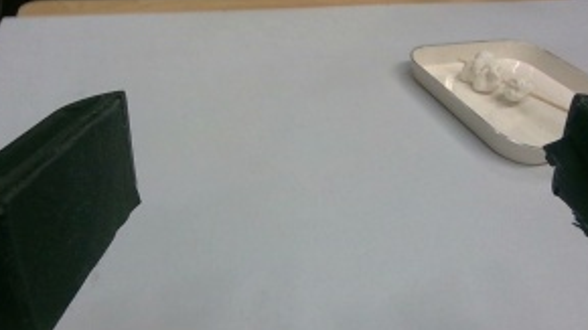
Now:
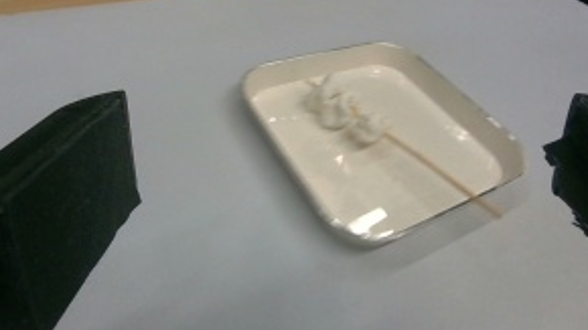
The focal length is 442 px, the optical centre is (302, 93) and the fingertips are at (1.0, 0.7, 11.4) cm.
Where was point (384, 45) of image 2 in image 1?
[516, 43]
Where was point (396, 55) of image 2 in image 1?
[527, 51]
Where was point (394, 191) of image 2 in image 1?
[542, 134]
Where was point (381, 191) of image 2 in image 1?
[533, 134]
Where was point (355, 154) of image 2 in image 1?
[504, 110]
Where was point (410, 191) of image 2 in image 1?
[554, 134]
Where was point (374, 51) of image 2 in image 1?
[508, 47]
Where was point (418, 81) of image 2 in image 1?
[548, 71]
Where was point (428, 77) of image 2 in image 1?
[557, 67]
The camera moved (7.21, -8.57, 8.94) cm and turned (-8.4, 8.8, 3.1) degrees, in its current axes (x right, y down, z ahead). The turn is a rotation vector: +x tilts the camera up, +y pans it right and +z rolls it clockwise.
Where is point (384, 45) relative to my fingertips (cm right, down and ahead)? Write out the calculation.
In image 1: (516, 43)
Lens distortion: small
Without the rotation = (516, 43) rotated by (8.4, -8.8, -3.1) degrees = (438, -29)
Parallax in y = -29 − 45 = -74 px
Pixels from centre = -29 − 93 = -122 px
Depth = (focal length × move down − pixels from centre × move ahead) ÷ parallax = (442 × (-8.57) − (-122) × 8.94) ÷ (-74) = (-3787.94 − (-1090.68)) ÷ (-74) = -2697.26 ÷ (-74) = 36.4 cm
Right of the camera = (x − centre x) × depth ÷ focal length = (384 − 302) × 36.4 ÷ 442 = 6.8 cm
Down from the camera = (y − centre y) × depth ÷ focal length = (45 − 93) × 36.4 ÷ 442 = -4.0 cm
From the fingertips = (right, down, depth) − fingertips = (6.8, -4.0, 36.4) − (1.0, 0.7, 11.4) = (5.8, -4.7, 25.0) cm
If I closed now, would that point be between the fingertips? no
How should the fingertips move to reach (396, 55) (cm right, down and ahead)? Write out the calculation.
In image 1: (527, 51)
Lens distortion: small
Without the rotation = (527, 51) rotated by (8.4, -8.8, -3.1) degrees = (447, -21)
Parallax in y = -21 − 55 = -76 px
Pixels from centre = -21 − 93 = -114 px
Depth = (focal length × move down − pixels from centre × move ahead) ÷ parallax = (442 × (-8.57) − (-114) × 8.94) ÷ (-76) = (-3787.94 − (-1019.16)) ÷ (-76) = -2768.78 ÷ (-76) = 36.4 cm
Right of the camera = (x − centre x) × depth ÷ focal length = (396 − 302) × 36.4 ÷ 442 = 7.7 cm
Down from the camera = (y − centre y) × depth ÷ focal length = (55 − 93) × 36.4 ÷ 442 = -3.1 cm
From the fingertips = (right, down, depth) − fingertips = (7.7, -3.1, 36.4) − (1.0, 0.7, 11.4) = (6.7, -3.8, 25.0) cm
If I closed now, would that point be between the fingertips? no
